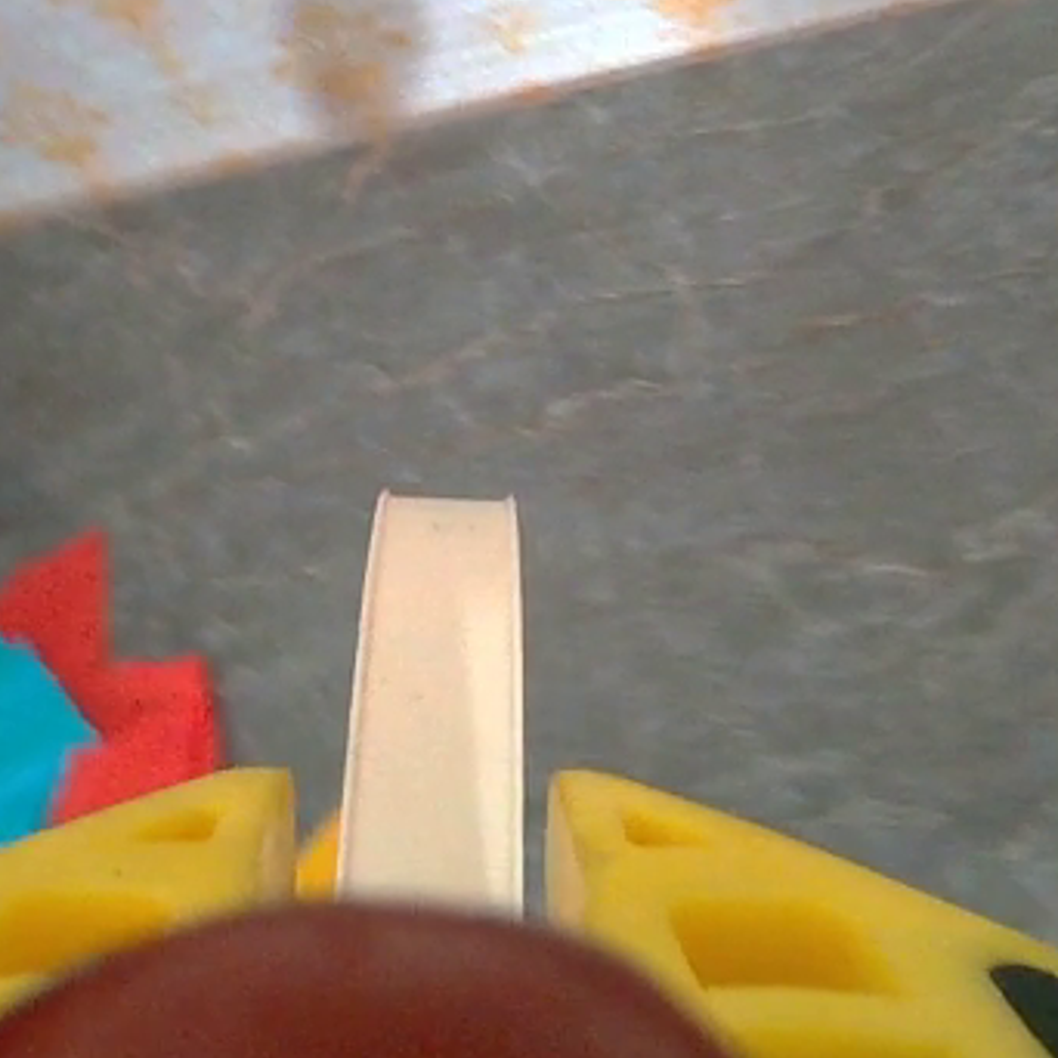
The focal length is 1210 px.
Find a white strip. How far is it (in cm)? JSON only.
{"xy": [434, 700], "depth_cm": 16.5}
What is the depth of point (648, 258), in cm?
42.0
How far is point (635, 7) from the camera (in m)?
0.46
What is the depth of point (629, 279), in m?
0.42
